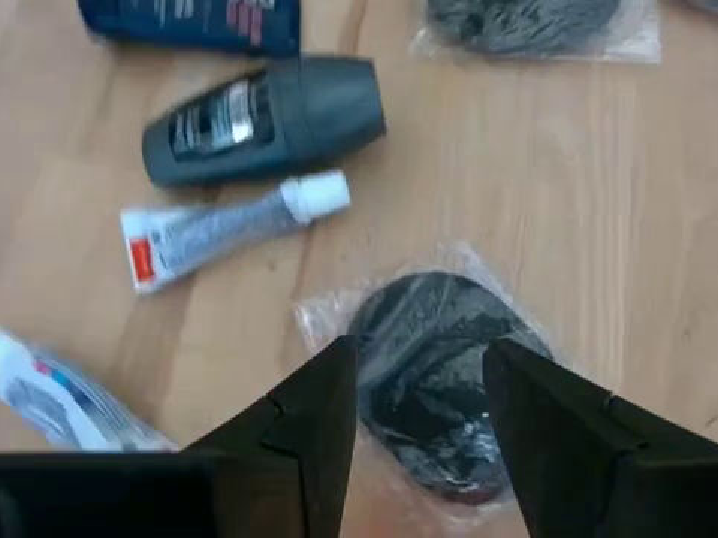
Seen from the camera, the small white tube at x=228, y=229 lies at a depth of 20 centimetres.
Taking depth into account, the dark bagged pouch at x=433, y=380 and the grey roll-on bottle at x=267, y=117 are 12 centimetres apart.
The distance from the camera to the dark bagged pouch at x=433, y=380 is 19 centimetres.
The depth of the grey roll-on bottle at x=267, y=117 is 19 centimetres.
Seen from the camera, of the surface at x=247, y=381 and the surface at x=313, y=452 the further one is the surface at x=247, y=381.
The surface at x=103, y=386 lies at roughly 20 centimetres from the camera.
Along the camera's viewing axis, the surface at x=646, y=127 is 23 centimetres out.
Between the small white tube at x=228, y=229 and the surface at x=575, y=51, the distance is 19 centimetres.
